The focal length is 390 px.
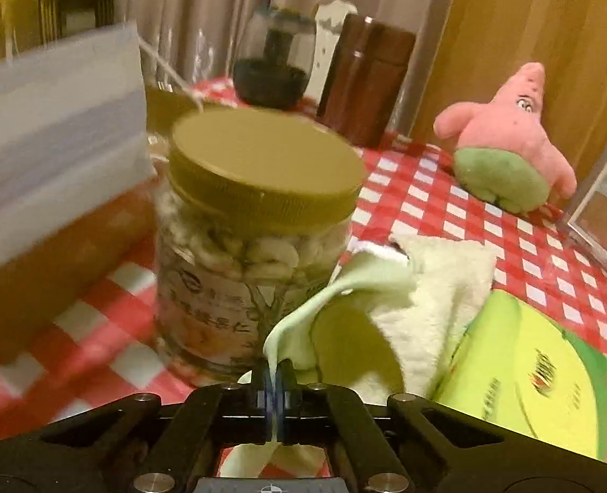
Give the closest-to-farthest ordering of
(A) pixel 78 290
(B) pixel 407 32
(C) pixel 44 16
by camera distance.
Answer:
1. (A) pixel 78 290
2. (B) pixel 407 32
3. (C) pixel 44 16

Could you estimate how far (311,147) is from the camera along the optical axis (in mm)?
188

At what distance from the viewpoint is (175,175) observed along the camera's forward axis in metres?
0.165

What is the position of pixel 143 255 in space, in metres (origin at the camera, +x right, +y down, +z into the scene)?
(-0.124, 0.006, 0.293)

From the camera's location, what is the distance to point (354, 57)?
0.532 meters

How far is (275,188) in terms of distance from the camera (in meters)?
0.149

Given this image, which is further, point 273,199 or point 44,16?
point 44,16

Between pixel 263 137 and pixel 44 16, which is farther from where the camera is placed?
pixel 44 16

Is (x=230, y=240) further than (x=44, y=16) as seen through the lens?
No

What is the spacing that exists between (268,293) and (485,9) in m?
0.634

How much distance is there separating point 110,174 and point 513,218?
52.1 cm

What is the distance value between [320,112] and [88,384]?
52.5cm

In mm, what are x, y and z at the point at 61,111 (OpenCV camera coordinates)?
(-111, -66, 155)

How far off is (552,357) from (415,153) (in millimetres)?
493

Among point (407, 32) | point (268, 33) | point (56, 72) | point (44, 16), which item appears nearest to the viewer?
point (56, 72)

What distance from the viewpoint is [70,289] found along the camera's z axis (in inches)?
9.06

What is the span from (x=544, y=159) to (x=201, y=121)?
49.8 centimetres

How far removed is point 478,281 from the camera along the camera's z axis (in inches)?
12.03

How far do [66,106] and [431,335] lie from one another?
0.205 metres

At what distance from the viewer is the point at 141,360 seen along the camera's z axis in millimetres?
221

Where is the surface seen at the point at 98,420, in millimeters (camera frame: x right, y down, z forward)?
(-42, 36, 69)

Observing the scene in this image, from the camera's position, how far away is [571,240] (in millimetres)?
514

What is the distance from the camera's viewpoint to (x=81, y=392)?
0.626 feet
